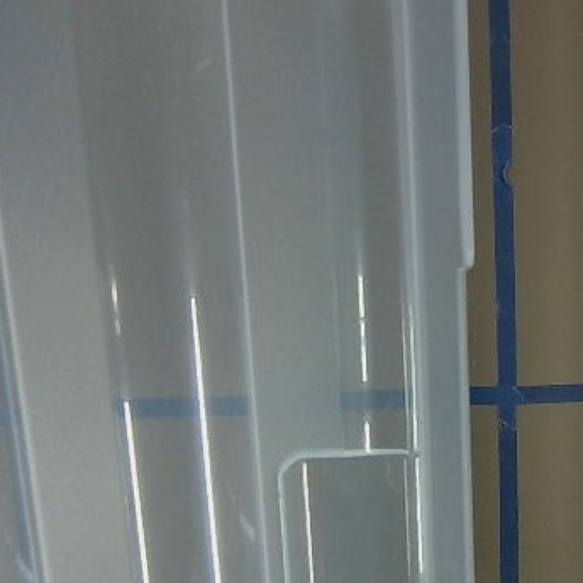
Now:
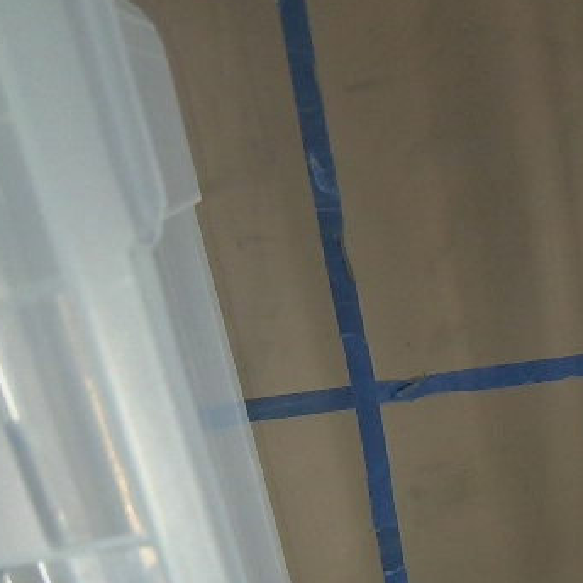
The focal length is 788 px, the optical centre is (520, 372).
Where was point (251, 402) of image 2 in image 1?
out of view
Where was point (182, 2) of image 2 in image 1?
out of view
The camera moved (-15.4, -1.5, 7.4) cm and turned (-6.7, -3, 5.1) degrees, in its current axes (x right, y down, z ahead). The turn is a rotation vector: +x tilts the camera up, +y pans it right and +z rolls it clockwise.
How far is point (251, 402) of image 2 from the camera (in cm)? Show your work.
In image 1: out of view, so can't triangulate
Depth ≈ 32.1 cm
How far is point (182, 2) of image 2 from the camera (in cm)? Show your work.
In image 1: out of view, so can't triangulate
Depth ≈ 27.3 cm
